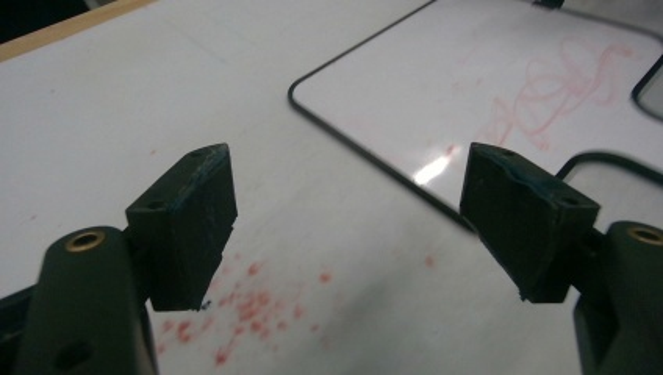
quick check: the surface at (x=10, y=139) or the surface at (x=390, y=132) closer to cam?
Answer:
I'd say the surface at (x=390, y=132).
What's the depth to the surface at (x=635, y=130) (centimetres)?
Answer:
It's about 17.6 centimeters away.
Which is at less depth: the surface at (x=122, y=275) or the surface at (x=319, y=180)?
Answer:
It looks like the surface at (x=122, y=275) is nearer.
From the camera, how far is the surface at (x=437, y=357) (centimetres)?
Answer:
It's roughly 12.4 centimeters from the lens.
